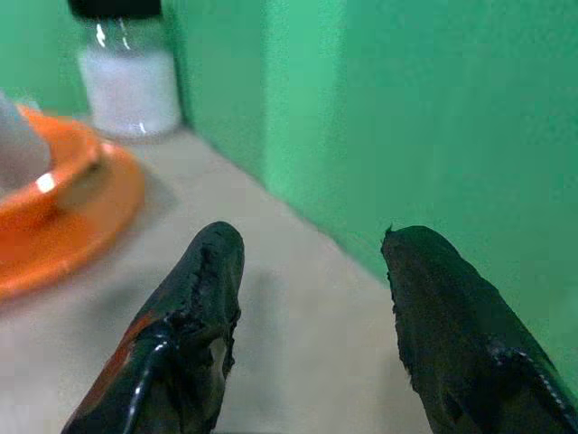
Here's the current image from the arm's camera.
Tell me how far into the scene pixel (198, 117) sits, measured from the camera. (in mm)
434 mm.

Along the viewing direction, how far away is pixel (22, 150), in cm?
25.7 cm.

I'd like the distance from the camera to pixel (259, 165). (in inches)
13.7 in.

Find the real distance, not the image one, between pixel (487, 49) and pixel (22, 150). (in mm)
291 mm.

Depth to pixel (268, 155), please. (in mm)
330 mm.

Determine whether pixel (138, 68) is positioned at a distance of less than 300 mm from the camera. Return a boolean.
False

